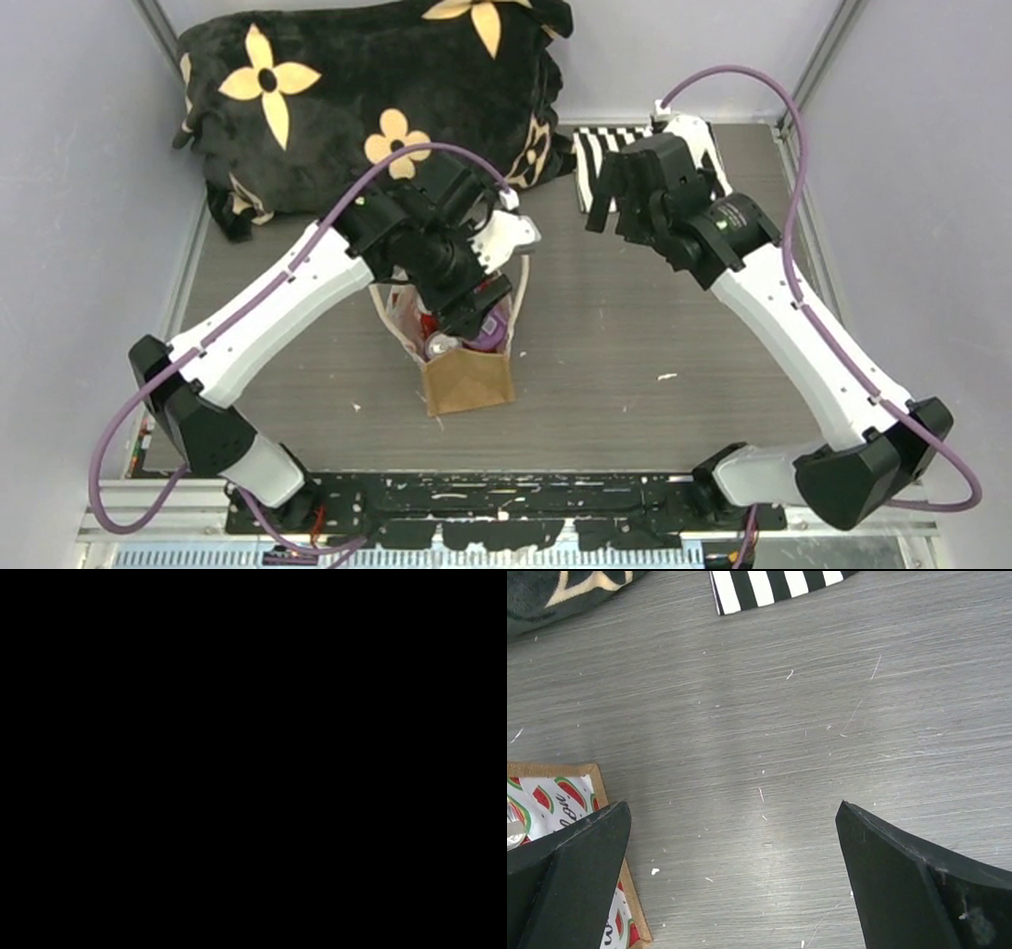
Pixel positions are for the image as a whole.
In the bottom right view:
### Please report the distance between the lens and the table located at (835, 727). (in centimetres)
Approximately 40.3 centimeters

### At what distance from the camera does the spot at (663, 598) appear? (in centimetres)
Approximately 42.4 centimeters

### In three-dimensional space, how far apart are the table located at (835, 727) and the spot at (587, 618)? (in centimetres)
Approximately 32.3 centimeters

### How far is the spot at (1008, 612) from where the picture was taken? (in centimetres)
Approximately 39.3 centimeters

